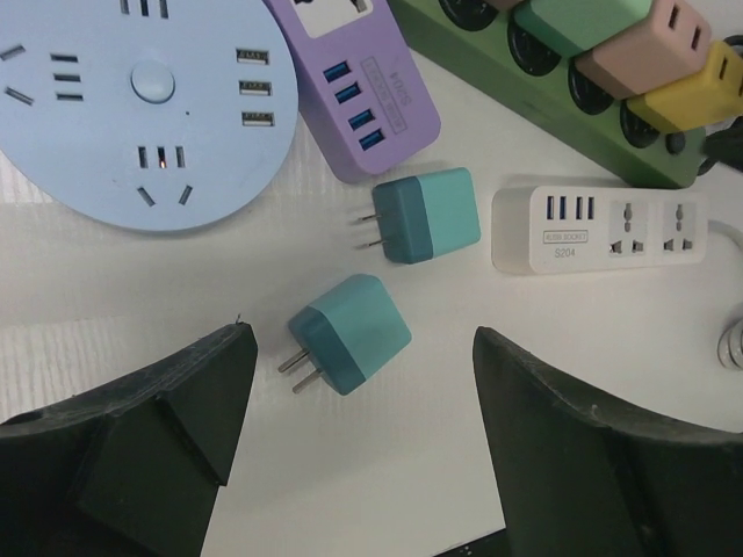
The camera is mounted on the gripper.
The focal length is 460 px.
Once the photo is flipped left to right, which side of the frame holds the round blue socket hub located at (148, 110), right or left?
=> right
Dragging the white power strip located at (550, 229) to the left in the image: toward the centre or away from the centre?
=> toward the centre
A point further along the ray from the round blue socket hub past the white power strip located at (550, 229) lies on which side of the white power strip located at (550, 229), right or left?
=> right
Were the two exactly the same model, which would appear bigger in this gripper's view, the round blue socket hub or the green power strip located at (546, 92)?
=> the round blue socket hub
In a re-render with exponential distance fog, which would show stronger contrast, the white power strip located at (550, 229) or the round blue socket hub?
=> the round blue socket hub
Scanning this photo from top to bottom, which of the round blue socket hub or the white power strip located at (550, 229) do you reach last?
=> the white power strip
